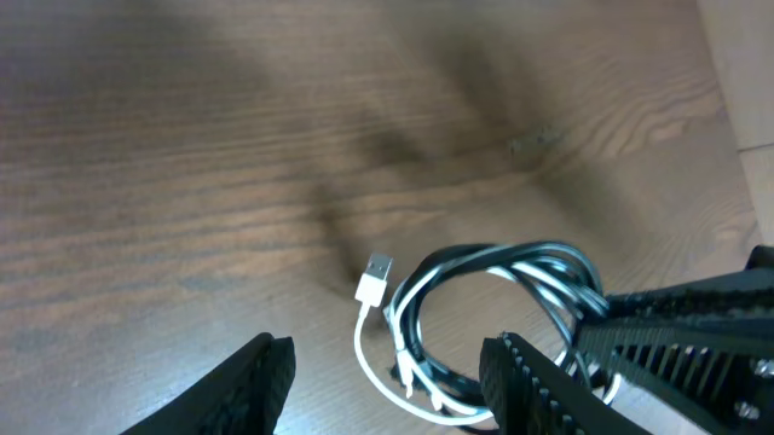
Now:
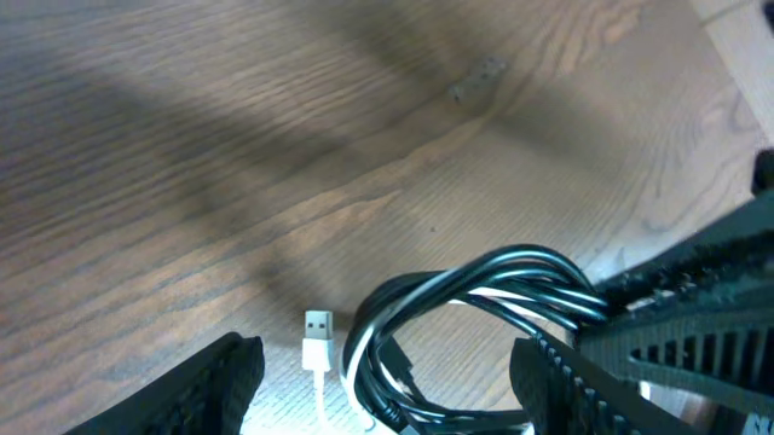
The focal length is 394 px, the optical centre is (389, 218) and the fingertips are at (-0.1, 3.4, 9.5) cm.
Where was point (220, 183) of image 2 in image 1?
[310, 159]
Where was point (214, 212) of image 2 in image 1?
[299, 181]
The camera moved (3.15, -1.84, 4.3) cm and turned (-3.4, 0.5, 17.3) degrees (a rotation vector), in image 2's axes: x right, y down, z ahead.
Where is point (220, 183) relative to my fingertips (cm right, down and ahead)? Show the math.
In image 1: (310, 159)
Lens distortion: small
Corrected for the turn = (310, 159) rotated by (3.4, -0.5, -17.3) degrees = (288, 162)
Shift in x = 288 - 220 = 68 px
Pixels from centre = 288 - 389 = -101 px
Depth = (focal length * move right - pixels from centre * move ahead) / shift = (394 * 3.15 - (-101) * 4.3) / 68 = (1241.1 - (-434.3)) / 68 = 1675.4 / 68 = 24.6 cm
Right of the camera = (x - centre x) * depth / focal length = (220 - 389) * 24.6 / 394 = -10.6 cm
Down from the camera = (y - centre y) * depth / focal length = (183 - 218) * 24.6 / 394 = -2.2 cm
From the fingertips = (right, down, depth) - fingertips = (-10.6, -2.2, 24.6) - (-0.1, 3.4, 9.5) = (-10.5, -5.6, 15.1) cm
Between the fingers? no
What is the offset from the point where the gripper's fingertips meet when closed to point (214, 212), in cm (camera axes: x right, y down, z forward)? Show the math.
In image 1: (299, 181)
Lens distortion: small
Corrected for the turn = (299, 181) rotated by (3.4, -0.5, -17.3) degrees = (284, 187)
Shift in x = 284 - 214 = 70 px
Pixels from centre = 284 - 389 = -105 px
Depth = (focal length * move right - pixels from centre * move ahead) / shift = (394 * 3.15 - (-105) * 4.3) / 70 = (1241.1 - (-451.5)) / 70 = 1692.6 / 70 = 24.2 cm
Right of the camera = (x - centre x) * depth / focal length = (214 - 389) * 24.2 / 394 = -10.7 cm
Down from the camera = (y - centre y) * depth / focal length = (212 - 218) * 24.2 / 394 = -0.4 cm
From the fingertips = (right, down, depth) - fingertips = (-10.7, -0.4, 24.2) - (-0.1, 3.4, 9.5) = (-10.6, -3.8, 14.7) cm
Between the fingers? no
